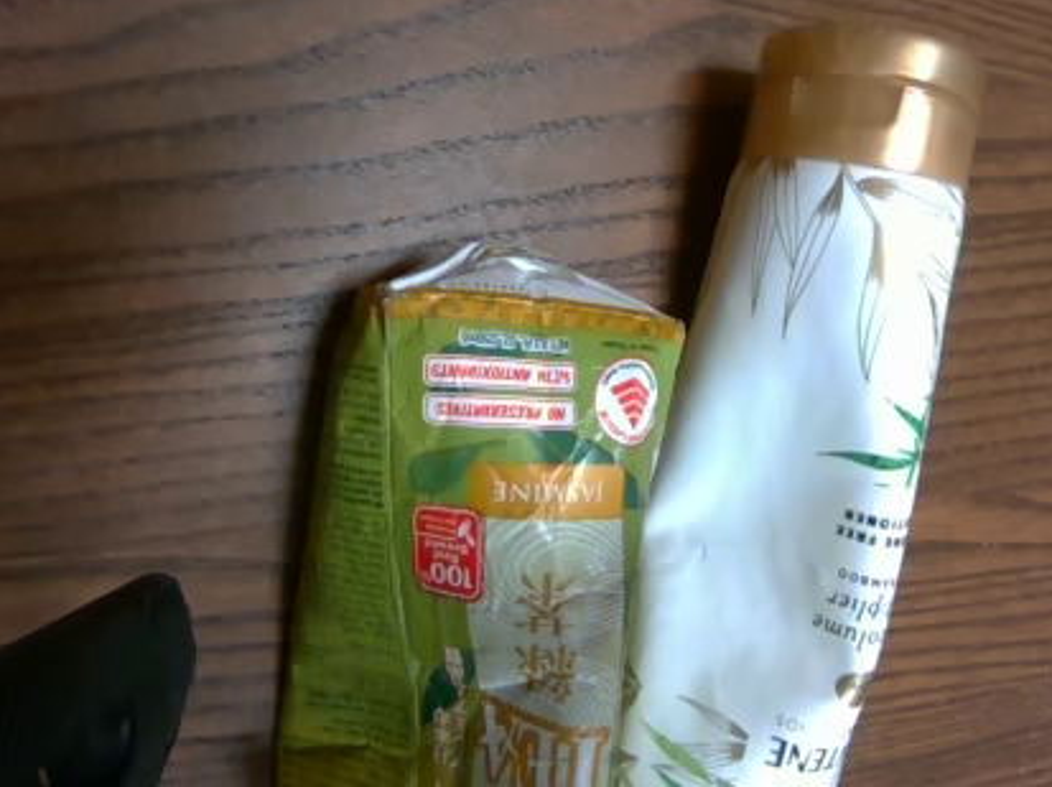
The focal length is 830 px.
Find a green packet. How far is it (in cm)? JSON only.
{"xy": [510, 362], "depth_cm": 13.1}
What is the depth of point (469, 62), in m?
0.172
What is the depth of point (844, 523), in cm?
16.2
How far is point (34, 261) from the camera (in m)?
0.142
